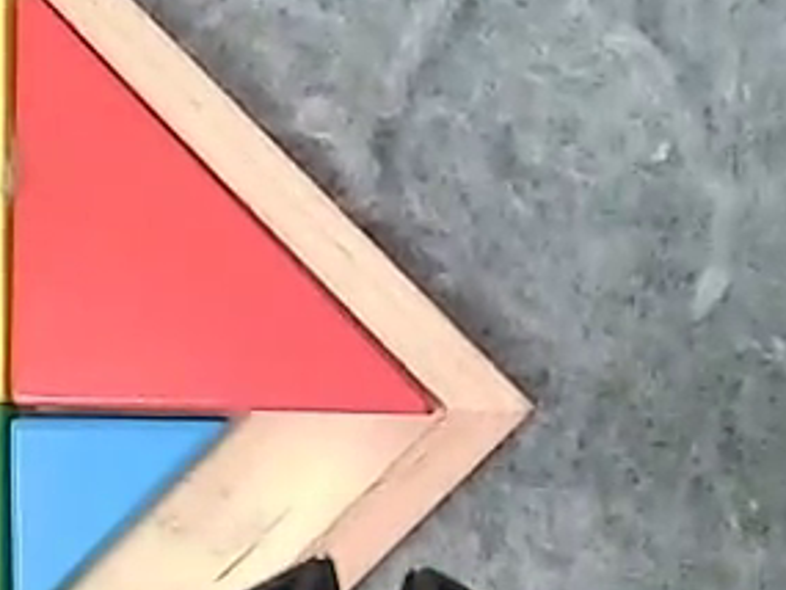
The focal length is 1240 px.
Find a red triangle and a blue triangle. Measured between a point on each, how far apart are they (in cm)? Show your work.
Red triangle: at (158, 296), depth: about 20.2 cm
Blue triangle: at (89, 475), depth: about 20.3 cm
Difference across the image: about 3.1 cm
Depth difference = 20.3 - 20.2 = 0.1 cm
Distance = sqrt(difference across the image^2 + depth difference^2) = sqrt(3.1^2 + 0.1^2) = 3.1 cm
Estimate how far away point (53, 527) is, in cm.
20.3
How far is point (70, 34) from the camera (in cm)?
20.3
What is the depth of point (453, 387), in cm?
20.2
